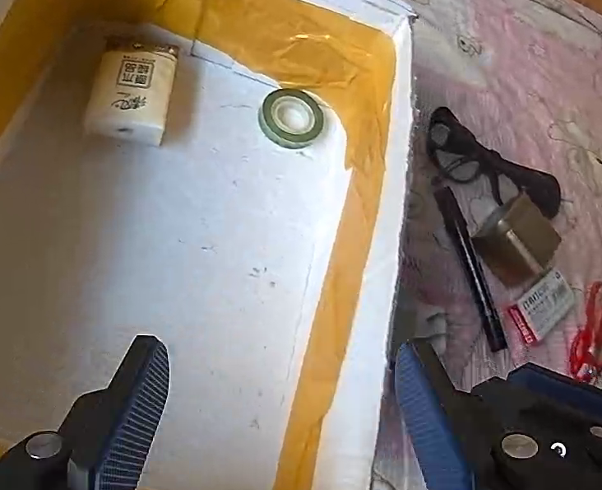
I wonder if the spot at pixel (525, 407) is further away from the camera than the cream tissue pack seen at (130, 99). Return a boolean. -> False
